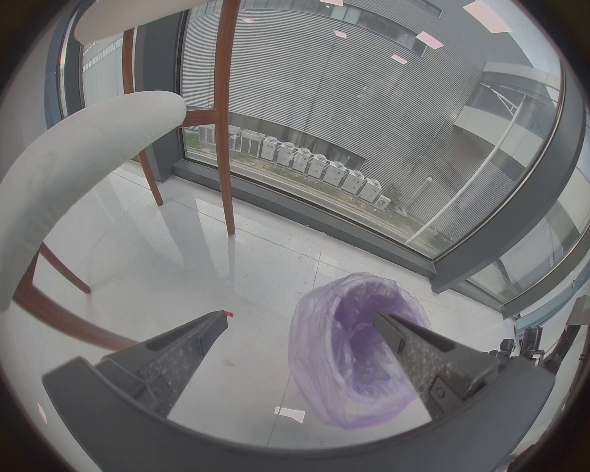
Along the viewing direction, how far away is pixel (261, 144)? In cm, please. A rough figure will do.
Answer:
54cm
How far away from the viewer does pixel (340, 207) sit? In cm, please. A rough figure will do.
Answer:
65cm
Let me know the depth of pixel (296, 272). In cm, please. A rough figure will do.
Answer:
52cm
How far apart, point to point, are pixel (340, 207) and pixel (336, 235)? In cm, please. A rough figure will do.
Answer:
12cm
